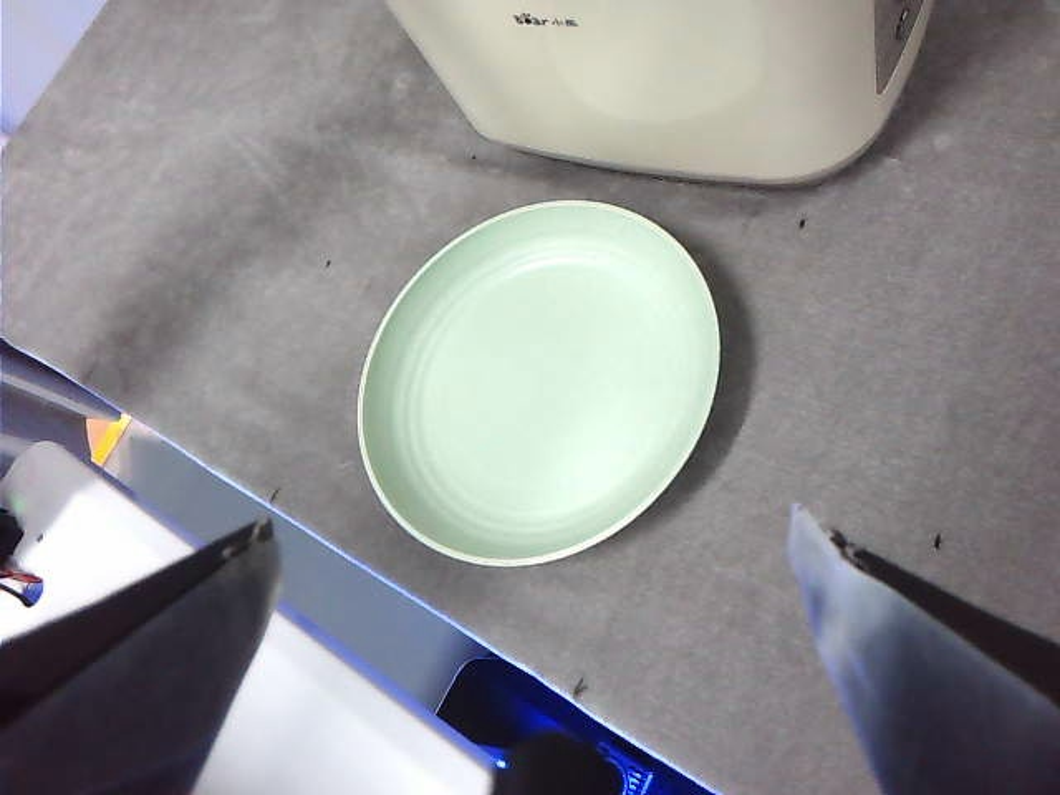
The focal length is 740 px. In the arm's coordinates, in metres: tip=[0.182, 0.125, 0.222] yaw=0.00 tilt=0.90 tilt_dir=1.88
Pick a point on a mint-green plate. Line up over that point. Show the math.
Mint-green plate: pixel (544, 378)
Going straight down, the gripper lands at: (722, 674)
Error right in the picture ≈ -0.076 m
Error up in the picture ≈ 0.147 m
Picture right, in the arm's axes = (cos(yaw), sin(yaw)) = (cos(0.00), sin(0.00)) = (1.000, 0.000)
Picture up, in the arm's axes = (-sin(yaw), cos(yaw)) = (0.000, 1.000)
Move = error right * picture right + error up * picture up = -0.076 * (1.000, 0.000) + 0.147 * (0.000, 1.000) = (-0.076, 0.147) m
New position = tip + move = (0.182, 0.125) + (-0.076, 0.147) = (0.106, 0.272) m
Distance to move = sqrt((-0.076)^2 + 0.147^2) = 0.165 m
Lined up before moving (within 0.02 m)? 0.165 >= 0.02, so no
